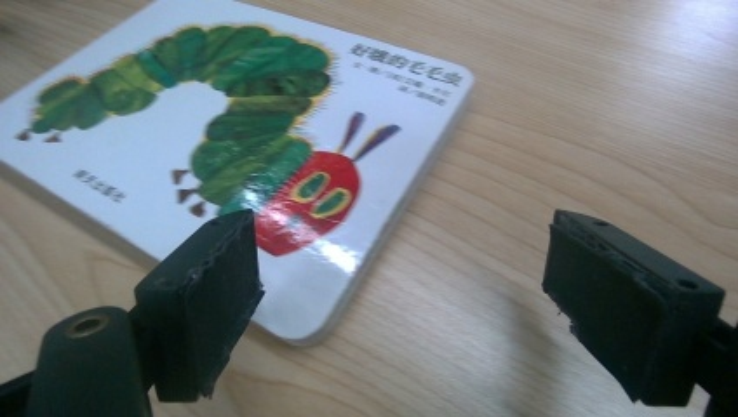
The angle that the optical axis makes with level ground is 56°.
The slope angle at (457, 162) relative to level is 0°.
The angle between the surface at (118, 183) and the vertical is 88°.
